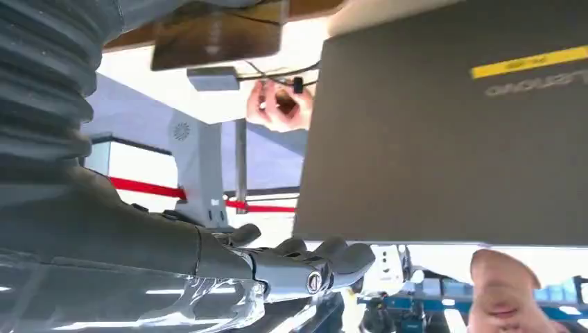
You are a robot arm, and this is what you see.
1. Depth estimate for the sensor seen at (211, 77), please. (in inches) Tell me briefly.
Roughly 16.5 inches from the viewpoint.
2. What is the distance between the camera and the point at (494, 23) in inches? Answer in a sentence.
Its depth is about 10.5 inches.
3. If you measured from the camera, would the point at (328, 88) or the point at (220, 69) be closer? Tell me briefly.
The point at (328, 88), by the look of it.
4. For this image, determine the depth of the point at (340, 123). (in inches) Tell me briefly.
Roughly 11.0 inches.
